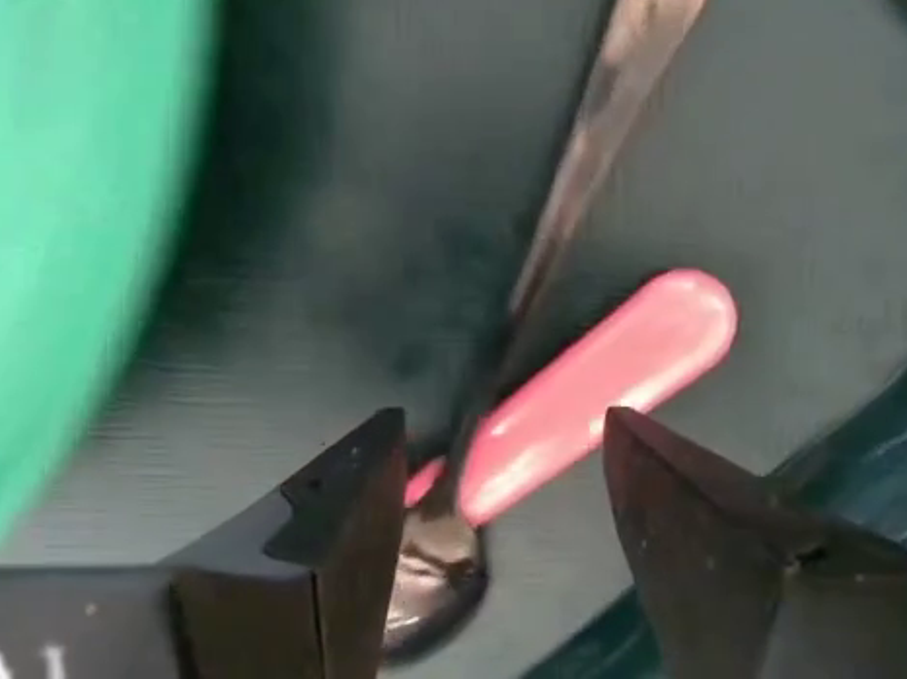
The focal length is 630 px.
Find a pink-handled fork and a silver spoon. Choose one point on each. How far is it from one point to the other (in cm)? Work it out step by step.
Pink-handled fork: pixel (596, 388), depth ~ 12.2 cm
Silver spoon: pixel (596, 115), depth ~ 11.8 cm
Difference across the image ~ 5.1 cm
Depth difference = 12.2 - 11.8 = 0.4 cm
Distance = sqrt(difference across the image**2 + depth difference**2) = sqrt(5.1**2 + 0.4**2) = 5.1 cm
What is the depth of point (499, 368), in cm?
12.7
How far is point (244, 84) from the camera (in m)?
0.12
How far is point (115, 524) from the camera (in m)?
0.14
